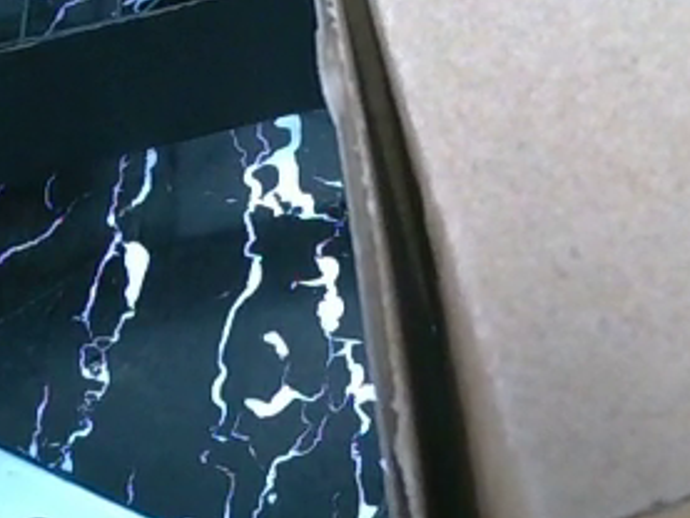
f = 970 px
What's the z-distance of the spot at (33, 222) from the camera? The spot at (33, 222) sits about 14.6 inches away.
What's the z-distance of the spot at (98, 46) from the camera? The spot at (98, 46) sits about 11.8 inches away.
What's the z-distance of the spot at (432, 33) from the camera? The spot at (432, 33) sits about 3.6 inches away.
